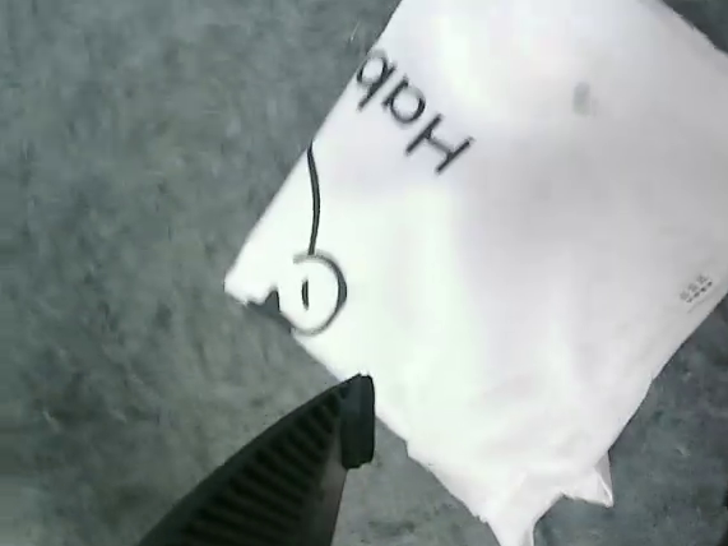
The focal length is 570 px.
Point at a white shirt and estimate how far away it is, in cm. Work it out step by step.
Location: (547, 277)
Opposite edges: (330, 112), (682, 342)
Apparent size = √((682 - 330)² + (342 - 112)²) = 420 px
Physical size ≈ 16.0 cm
Depth = focal length · physical size / apparent size = 570 · 16.0 / 420 = 21.7 cm
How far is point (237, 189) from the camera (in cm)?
24.3
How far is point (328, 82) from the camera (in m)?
0.24
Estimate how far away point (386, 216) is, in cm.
22.3
